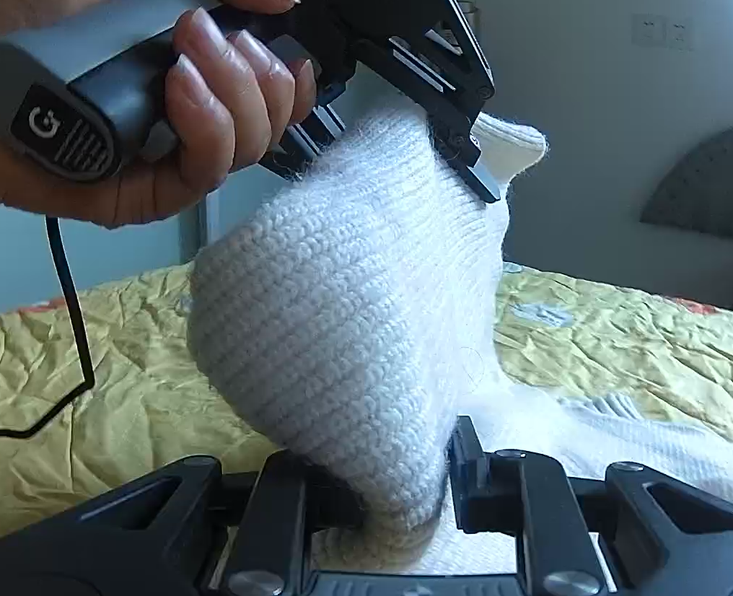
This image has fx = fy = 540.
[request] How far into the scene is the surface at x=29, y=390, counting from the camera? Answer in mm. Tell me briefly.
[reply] In this image, the depth of the surface at x=29, y=390 is roughly 338 millimetres.
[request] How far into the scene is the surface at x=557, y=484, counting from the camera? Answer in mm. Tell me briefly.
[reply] In this image, the depth of the surface at x=557, y=484 is roughly 81 millimetres.
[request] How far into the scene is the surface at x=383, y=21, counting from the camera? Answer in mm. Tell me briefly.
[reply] In this image, the depth of the surface at x=383, y=21 is roughly 192 millimetres.
